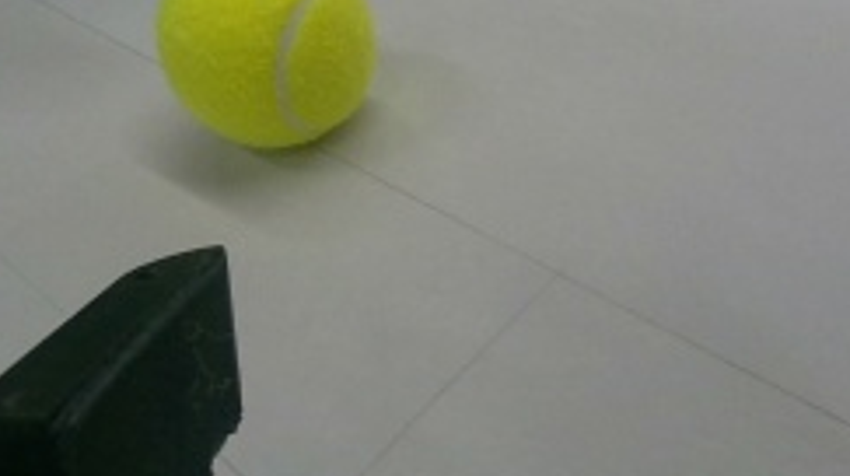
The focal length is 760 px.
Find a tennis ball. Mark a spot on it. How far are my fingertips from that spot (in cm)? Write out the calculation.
Where the fingertips would meet: pixel (545, 292), depth ≈ 11.2 cm
Tennis ball: pixel (260, 15), depth ≈ 21.3 cm
Forward = object depth - fingertip depth = 21.3 - 11.2 = 10.1 cm
Right of the fingertips ≈ -7.2 cm
Down from the fingertips ≈ -7.2 cm
Straight-line distance = √(forward² + right² + down²) = √(10.1² + (-7.2)² + (-7.2)²) = 14.3 cm
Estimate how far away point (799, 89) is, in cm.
26.0
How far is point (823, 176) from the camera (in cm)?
22.9
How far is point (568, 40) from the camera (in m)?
0.29
